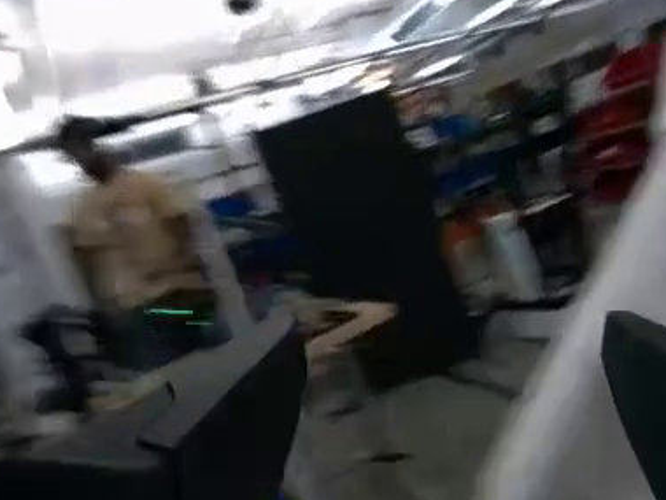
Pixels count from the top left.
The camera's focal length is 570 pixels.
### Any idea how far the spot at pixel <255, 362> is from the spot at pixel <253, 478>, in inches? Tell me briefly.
Best guess: 0.6 in.

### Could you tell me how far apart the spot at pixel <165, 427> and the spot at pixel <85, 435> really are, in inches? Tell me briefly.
Close to 0.3 in.

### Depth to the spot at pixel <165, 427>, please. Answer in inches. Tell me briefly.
Roughly 2.6 in from the viewpoint.

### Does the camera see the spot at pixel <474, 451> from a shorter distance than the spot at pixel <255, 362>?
nope

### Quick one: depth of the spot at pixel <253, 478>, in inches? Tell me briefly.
3.2 in or so.

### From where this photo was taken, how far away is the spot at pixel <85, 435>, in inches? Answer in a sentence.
I'd estimate 2.6 in.

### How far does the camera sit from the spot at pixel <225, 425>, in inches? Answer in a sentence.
It's roughly 2.8 in from the lens.

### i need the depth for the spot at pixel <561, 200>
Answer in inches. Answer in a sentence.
Its depth is about 129.3 in.

